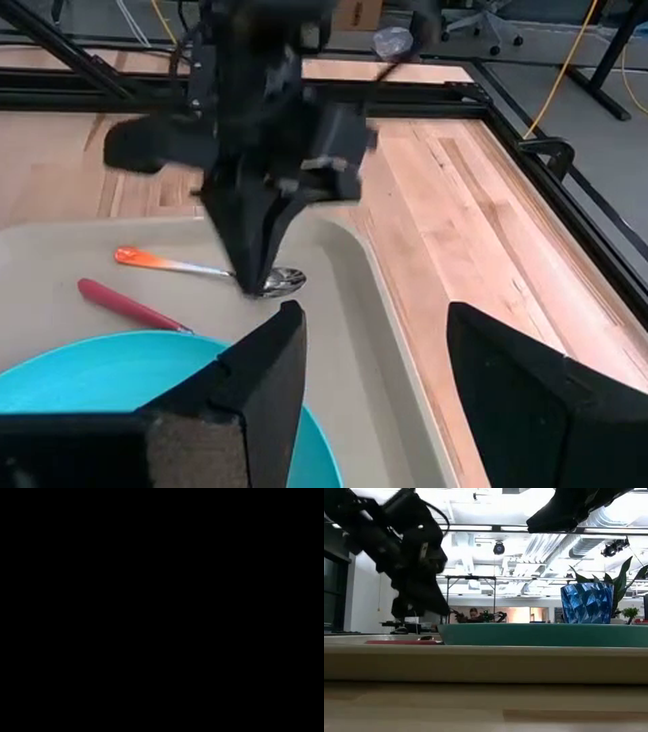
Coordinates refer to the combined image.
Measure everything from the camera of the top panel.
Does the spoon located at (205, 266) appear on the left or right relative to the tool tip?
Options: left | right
left
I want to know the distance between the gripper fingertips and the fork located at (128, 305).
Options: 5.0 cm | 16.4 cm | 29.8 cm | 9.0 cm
29.8 cm
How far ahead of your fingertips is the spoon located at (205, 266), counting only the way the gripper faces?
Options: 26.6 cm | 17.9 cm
26.6 cm
